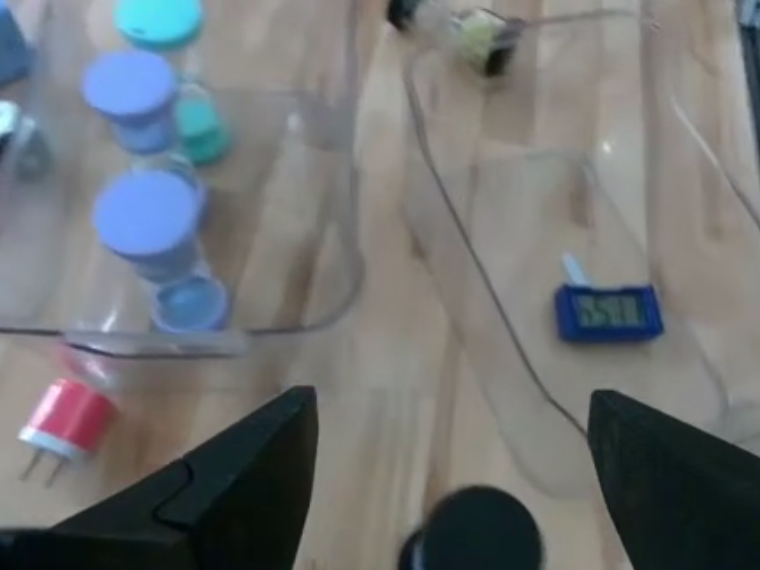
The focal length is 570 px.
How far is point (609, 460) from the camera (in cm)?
9.6
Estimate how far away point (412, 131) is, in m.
0.421
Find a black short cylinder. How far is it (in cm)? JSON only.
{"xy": [474, 549], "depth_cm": 20.8}
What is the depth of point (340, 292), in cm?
35.8
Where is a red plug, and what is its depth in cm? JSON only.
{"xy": [65, 423], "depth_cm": 28.2}
